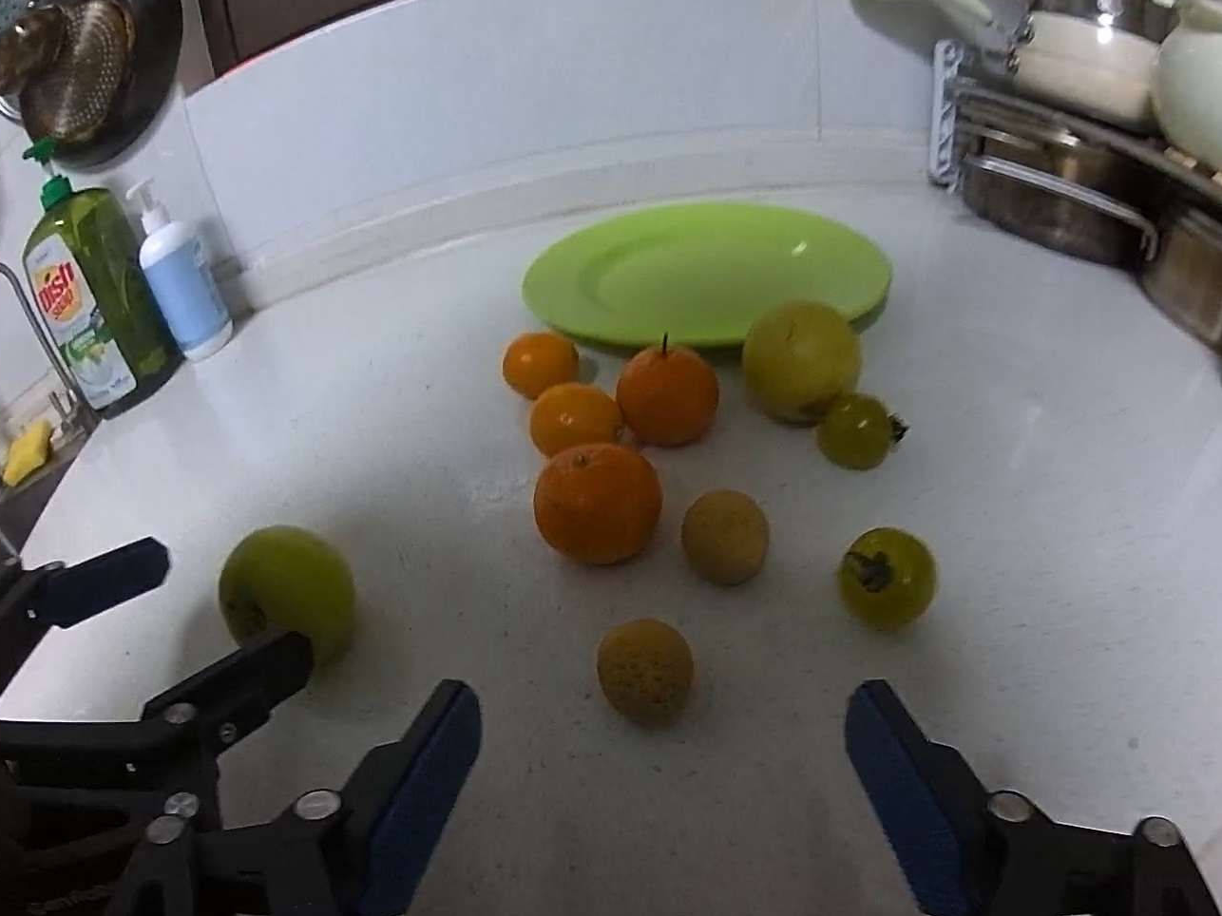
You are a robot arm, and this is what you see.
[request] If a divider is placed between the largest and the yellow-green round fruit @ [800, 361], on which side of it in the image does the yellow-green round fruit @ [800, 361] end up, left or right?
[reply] right
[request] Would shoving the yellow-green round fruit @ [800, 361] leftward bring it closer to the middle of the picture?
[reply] yes
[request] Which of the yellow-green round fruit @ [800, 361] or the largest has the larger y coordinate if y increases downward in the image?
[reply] the largest
